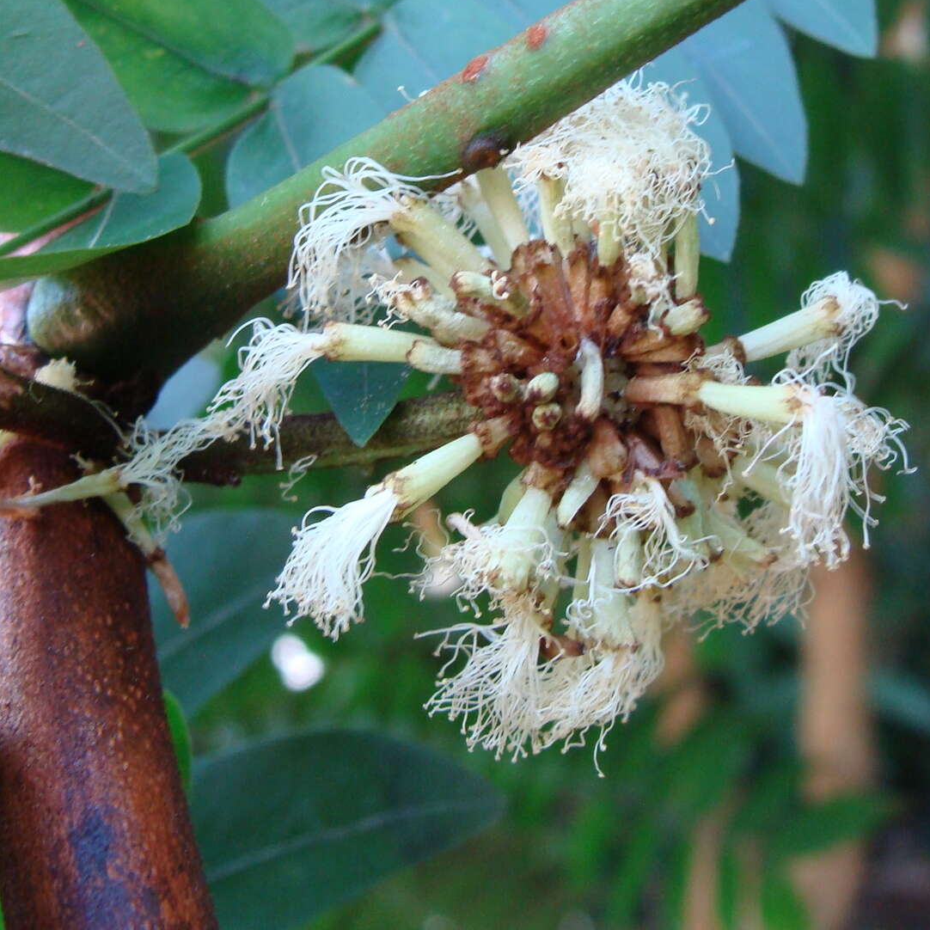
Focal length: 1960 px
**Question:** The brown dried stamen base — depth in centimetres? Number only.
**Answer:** 14.0

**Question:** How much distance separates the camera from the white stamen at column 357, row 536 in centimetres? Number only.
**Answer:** 14.8

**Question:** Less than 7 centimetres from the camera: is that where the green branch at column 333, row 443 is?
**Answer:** No.

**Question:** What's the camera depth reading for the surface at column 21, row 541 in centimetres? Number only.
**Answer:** 14.4

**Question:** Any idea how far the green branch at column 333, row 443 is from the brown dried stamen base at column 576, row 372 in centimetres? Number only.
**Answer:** 2.1

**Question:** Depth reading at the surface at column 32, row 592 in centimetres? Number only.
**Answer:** 14.3

